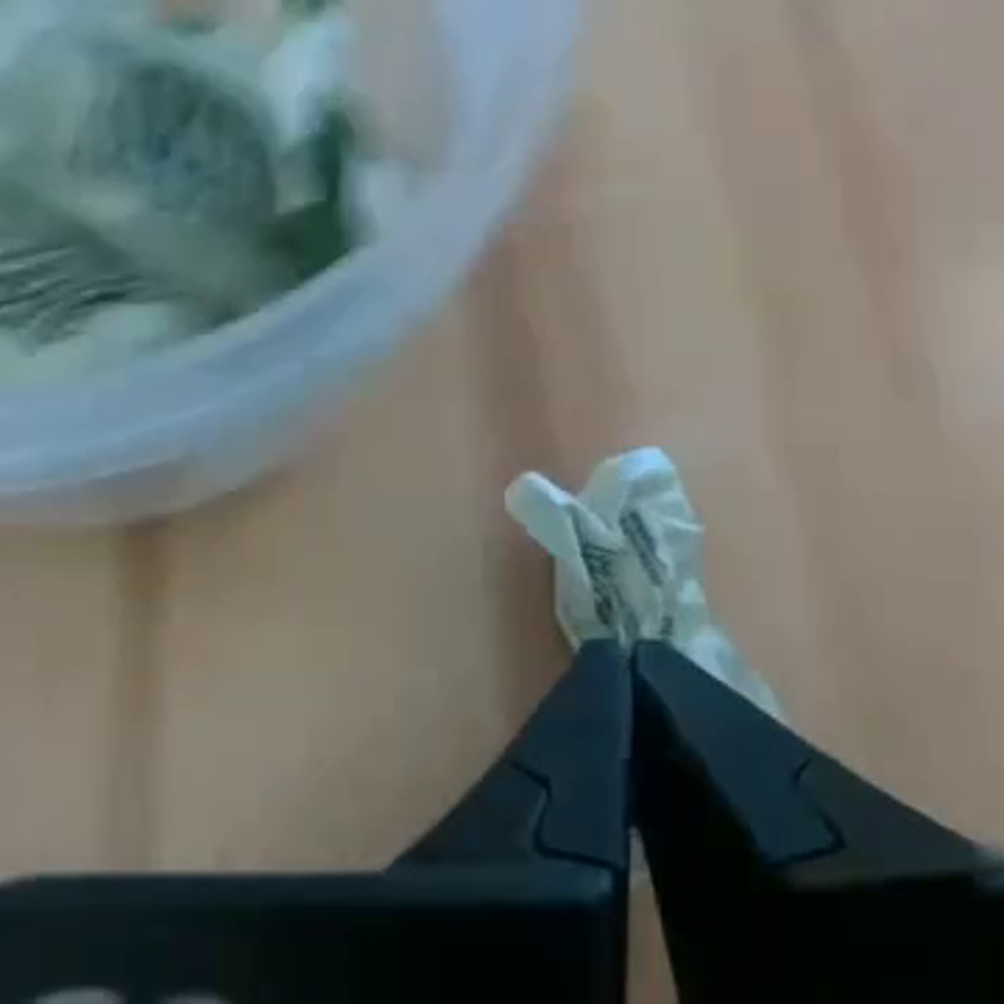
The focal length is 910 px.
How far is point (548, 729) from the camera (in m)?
0.081
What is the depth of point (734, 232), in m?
0.145
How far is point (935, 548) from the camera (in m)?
0.130
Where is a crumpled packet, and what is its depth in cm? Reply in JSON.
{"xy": [617, 545], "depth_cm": 11.3}
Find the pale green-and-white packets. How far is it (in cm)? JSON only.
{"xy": [110, 154], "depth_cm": 9.7}
